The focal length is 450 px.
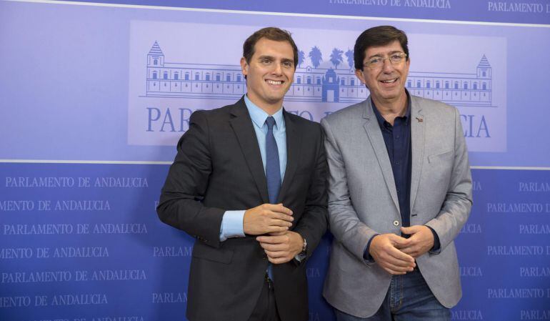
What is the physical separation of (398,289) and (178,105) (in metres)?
1.53

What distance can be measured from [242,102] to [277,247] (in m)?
0.69

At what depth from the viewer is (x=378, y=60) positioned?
6.88 feet

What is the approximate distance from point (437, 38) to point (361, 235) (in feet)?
4.86

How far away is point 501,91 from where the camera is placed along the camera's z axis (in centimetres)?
277

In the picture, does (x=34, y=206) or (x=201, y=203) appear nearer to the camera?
(x=201, y=203)

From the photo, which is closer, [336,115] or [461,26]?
[336,115]

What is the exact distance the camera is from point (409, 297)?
2.03 metres

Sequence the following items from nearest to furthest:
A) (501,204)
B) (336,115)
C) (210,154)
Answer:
(210,154) < (336,115) < (501,204)

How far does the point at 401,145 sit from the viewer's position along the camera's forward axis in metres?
2.05

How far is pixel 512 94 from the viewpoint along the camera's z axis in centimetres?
278

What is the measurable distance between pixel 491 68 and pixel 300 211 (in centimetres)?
164

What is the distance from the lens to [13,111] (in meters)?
2.46

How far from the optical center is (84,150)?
250 centimetres

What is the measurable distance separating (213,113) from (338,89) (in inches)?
38.9

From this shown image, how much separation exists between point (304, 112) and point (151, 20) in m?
1.02

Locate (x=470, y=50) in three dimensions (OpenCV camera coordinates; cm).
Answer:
(120, -68, 276)

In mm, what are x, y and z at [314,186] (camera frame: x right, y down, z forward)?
(184, 122, 2074)

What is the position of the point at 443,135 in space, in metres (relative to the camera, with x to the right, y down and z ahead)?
(0.78, -0.12, 2.06)

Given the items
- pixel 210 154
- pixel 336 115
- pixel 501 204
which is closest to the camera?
pixel 210 154

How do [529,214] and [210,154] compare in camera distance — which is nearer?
[210,154]

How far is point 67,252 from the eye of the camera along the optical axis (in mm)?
2488

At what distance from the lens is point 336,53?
8.79 ft
